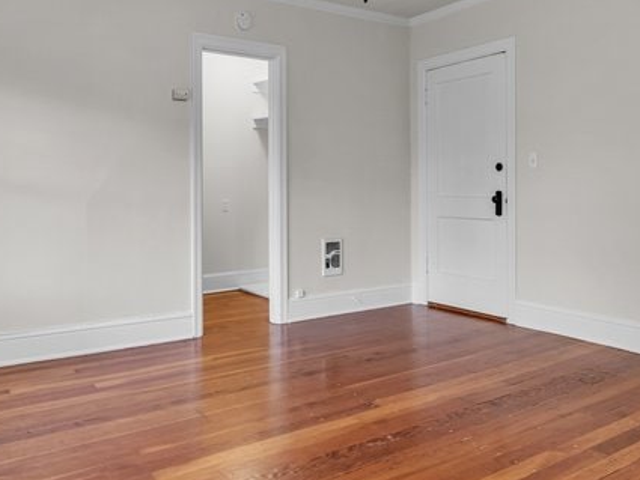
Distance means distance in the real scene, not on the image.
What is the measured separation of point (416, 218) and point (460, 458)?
318 cm

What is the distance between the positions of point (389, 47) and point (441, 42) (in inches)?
18.5

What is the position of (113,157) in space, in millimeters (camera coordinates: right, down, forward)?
(-1404, -564, 3683)

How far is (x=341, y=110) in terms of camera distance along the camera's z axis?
4868mm

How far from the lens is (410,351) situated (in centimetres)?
389

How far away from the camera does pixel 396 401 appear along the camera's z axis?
9.84 ft

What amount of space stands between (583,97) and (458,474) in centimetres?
293

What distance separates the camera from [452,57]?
492 cm

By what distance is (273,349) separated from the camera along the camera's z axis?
389cm

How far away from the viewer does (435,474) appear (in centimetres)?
227

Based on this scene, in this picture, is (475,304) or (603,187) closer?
(603,187)

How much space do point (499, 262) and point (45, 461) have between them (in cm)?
362

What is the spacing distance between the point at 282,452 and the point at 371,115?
3403 millimetres

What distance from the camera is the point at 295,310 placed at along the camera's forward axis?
185 inches

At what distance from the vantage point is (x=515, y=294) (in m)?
4.61

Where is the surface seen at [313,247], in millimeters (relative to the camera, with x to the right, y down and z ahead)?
(-59, 57, 4788)

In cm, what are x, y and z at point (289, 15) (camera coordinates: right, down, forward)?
(-25, -184, 449)

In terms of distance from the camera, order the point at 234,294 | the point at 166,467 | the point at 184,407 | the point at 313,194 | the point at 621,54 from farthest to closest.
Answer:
the point at 234,294, the point at 313,194, the point at 621,54, the point at 184,407, the point at 166,467

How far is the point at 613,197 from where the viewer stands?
396 cm

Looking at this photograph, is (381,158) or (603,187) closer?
(603,187)

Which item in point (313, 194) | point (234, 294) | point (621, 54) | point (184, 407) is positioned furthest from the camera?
point (234, 294)

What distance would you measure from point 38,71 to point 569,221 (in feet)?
12.4
